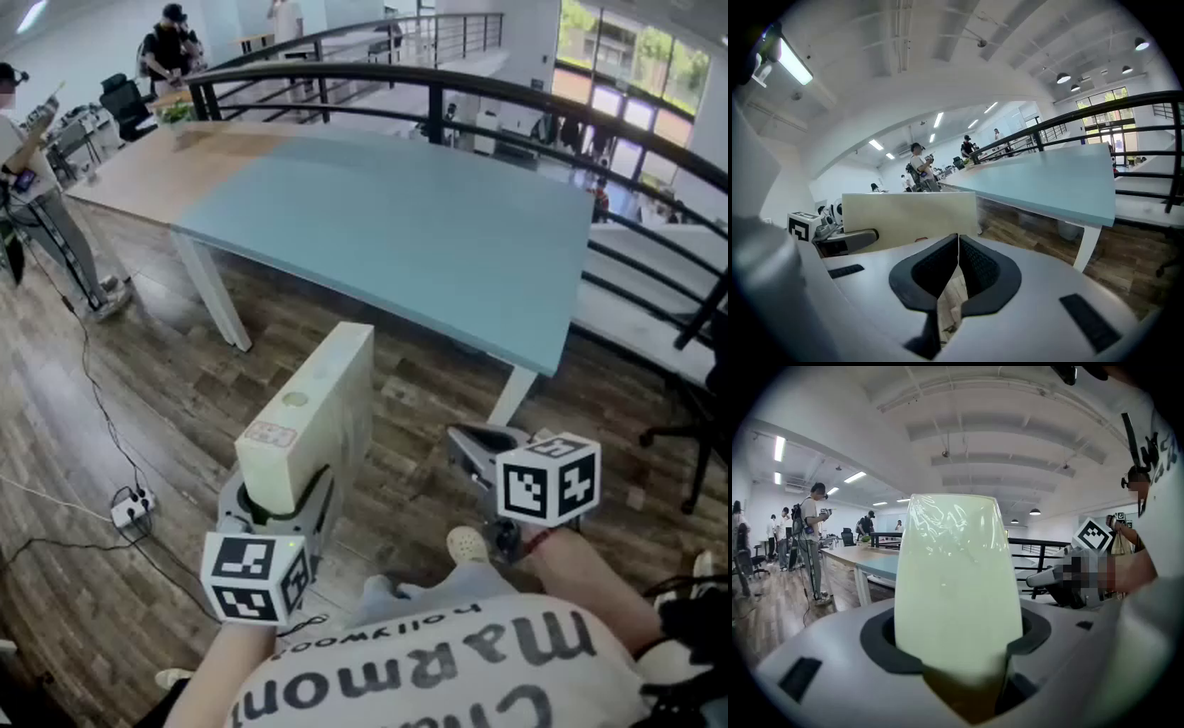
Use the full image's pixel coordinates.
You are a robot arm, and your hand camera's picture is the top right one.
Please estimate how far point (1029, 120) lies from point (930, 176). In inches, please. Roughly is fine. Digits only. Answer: 234
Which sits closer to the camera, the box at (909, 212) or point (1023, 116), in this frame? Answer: box at (909, 212)
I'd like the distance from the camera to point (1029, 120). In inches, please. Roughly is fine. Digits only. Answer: 183
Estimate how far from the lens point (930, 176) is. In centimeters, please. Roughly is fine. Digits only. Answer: 220
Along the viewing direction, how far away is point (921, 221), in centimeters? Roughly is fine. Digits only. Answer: 23
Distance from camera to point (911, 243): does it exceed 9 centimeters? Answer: Yes
